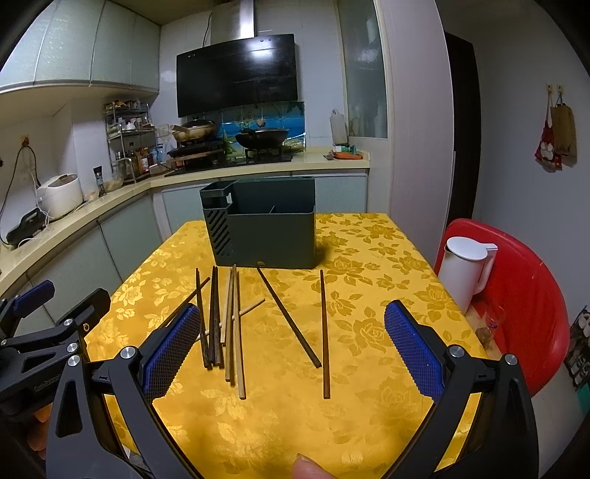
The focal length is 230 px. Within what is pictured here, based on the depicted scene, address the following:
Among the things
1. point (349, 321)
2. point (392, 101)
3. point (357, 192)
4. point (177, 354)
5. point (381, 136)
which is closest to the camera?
point (177, 354)

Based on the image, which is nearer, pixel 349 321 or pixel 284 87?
pixel 349 321

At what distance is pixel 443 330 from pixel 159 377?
33.9 centimetres

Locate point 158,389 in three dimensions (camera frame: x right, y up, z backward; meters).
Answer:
(-0.049, -0.054, -0.059)

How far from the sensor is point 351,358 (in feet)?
0.81

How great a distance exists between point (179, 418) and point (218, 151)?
1.42m

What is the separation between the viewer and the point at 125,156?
1.06 metres

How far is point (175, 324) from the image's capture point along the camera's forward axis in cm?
8.6

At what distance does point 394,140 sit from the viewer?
0.74m

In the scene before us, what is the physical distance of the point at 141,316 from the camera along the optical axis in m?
0.32

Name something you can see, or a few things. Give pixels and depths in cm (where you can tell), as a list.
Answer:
- white jug (465,269): 46.7 cm
- red chair (524,295)

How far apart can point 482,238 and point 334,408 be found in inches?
27.98

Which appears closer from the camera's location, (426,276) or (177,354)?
(177,354)

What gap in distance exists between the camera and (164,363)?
0.222 ft

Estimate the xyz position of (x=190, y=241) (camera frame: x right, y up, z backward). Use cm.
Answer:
(-28.0, 0.1, -57.8)

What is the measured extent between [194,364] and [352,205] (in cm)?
105.4

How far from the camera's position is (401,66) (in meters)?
0.59

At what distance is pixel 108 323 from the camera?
290 millimetres
